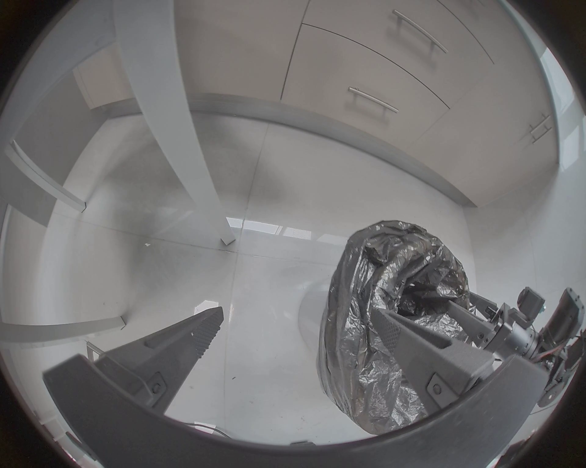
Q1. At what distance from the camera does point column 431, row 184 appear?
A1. ~66cm.

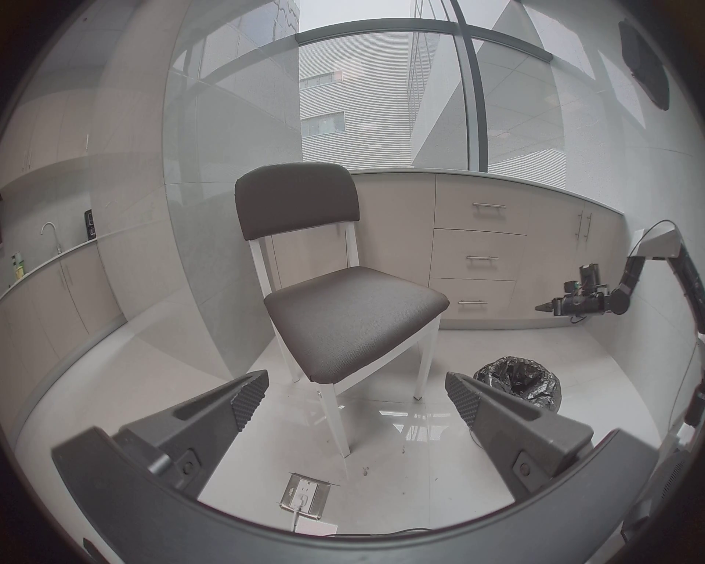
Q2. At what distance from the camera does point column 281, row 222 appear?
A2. ~50cm.

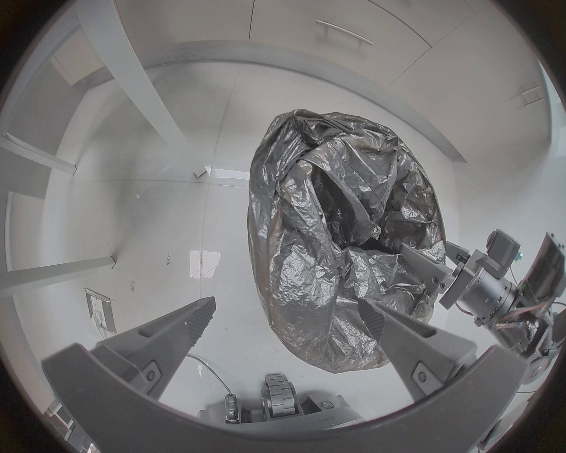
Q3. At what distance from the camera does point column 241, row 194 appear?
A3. ~34cm.

